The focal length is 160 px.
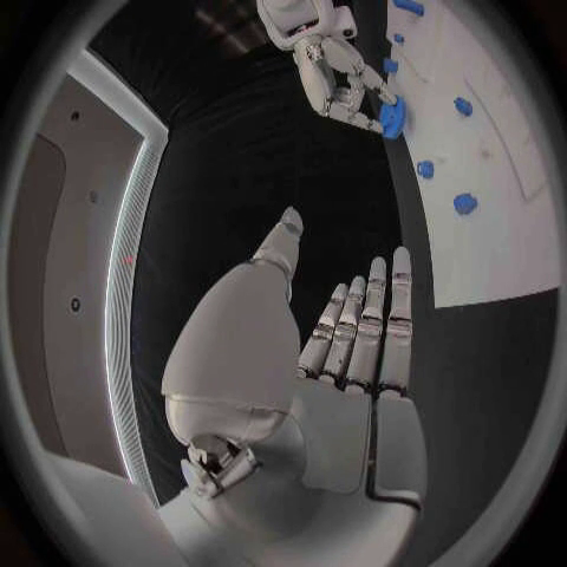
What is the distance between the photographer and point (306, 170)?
24.82 inches

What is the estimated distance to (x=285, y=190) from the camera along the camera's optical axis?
67.1 centimetres

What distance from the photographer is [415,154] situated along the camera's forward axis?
0.19 m

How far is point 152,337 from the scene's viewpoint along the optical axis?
80.9 centimetres

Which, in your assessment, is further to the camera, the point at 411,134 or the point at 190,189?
the point at 190,189

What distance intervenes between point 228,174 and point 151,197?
35.53 inches

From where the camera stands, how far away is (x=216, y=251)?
0.75 meters

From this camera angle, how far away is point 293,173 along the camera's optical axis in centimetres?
66.4

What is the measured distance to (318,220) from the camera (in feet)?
1.92

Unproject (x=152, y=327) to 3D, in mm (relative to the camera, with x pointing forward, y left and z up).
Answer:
(826, 878, -218)

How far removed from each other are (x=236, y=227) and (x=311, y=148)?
1.518 feet

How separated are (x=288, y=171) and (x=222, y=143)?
22.64 inches

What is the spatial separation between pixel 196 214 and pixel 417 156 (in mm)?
1007

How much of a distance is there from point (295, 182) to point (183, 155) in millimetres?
1056

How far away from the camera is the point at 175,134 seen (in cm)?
110.1

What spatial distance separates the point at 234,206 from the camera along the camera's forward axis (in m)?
0.76

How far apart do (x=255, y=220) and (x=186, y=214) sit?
1.741ft

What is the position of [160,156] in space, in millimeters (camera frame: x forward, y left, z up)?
(1013, 1161, 951)

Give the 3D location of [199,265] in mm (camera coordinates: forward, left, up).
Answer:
(771, 461, 89)
